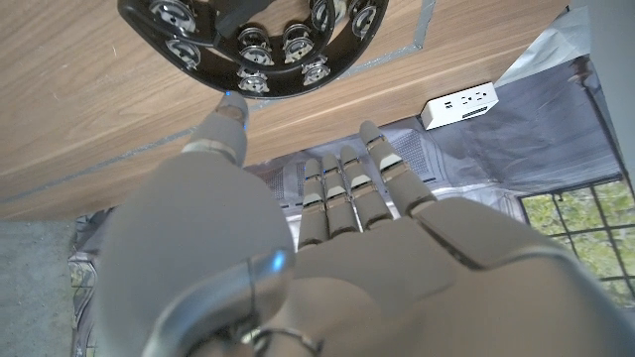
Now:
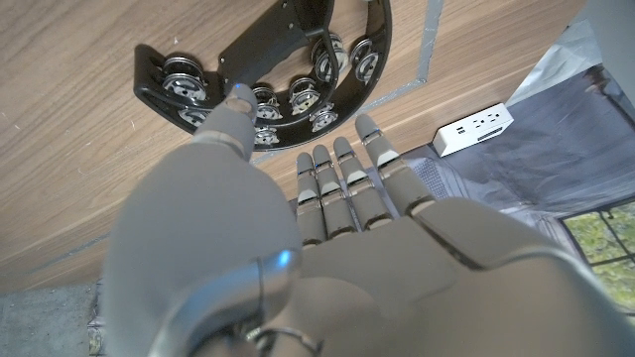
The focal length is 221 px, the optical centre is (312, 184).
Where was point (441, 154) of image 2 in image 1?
[426, 127]
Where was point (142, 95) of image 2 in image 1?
[127, 15]
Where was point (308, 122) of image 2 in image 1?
[299, 74]
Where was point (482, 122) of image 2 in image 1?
[470, 99]
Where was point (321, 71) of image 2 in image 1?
[318, 19]
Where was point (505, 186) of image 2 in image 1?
[478, 164]
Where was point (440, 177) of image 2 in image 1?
[422, 149]
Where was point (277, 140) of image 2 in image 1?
[267, 89]
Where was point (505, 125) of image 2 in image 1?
[490, 105]
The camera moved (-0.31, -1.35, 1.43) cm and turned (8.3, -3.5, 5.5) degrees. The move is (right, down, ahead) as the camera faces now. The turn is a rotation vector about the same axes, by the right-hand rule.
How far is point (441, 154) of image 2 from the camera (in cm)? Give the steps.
Match in image 1: (426, 127)
Lens distortion: small
With the camera's turn undone = (426, 127) rotated by (-8.3, 3.5, -5.5) degrees = (435, 148)
Parallax in x = 435 - 441 = -6 px, too small to triangulate
Depth: about 55.2 cm
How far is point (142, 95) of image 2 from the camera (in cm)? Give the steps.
Match in image 1: (127, 15)
Lens distortion: small, but non-square pixels can throw off triangulation
Depth: about 18.2 cm
